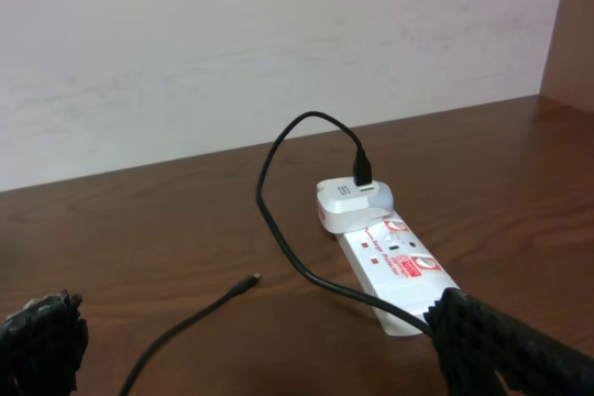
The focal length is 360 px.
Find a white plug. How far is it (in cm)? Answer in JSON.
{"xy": [353, 207], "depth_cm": 33.0}
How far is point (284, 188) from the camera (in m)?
0.477
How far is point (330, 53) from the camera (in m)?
0.553
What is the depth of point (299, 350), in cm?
27.2
